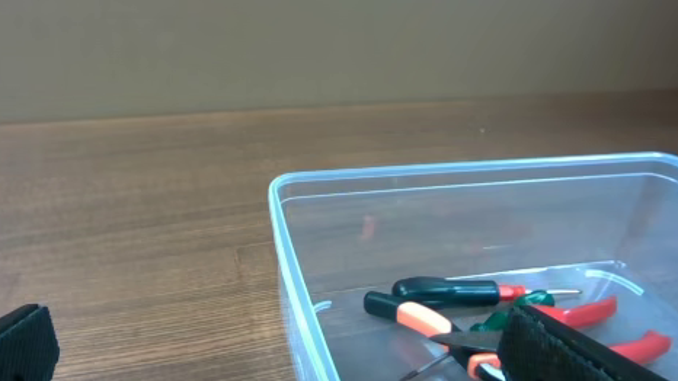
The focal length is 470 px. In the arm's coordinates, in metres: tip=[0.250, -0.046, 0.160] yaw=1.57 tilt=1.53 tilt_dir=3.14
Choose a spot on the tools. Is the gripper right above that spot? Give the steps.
Tools: pixel (454, 291)
Where the gripper would land: below the picture
Error right in the picture ≈ 0.130 m
Error up in the picture ≈ 0.179 m
Picture right, in the arm's axes = (cos(yaw), sin(yaw)) = (cos(1.57), sin(1.57)) = (0.001, 1.000)
Picture up, in the arm's axes = (-sin(yaw), cos(yaw)) = (-1.000, 0.001)
Move = error right × picture right + error up × picture up = 0.130 × (0.001, 1.000) + 0.179 × (-1.000, 0.001) = (-0.179, 0.130) m
New position = tip + move = (0.250, -0.046) + (-0.179, 0.130) = (0.071, 0.084) m
Distance to move = √((-0.179)² + 0.130²) = 0.221 m
Lined up (within 0.02 m)? 0.221 ≥ 0.02, so no
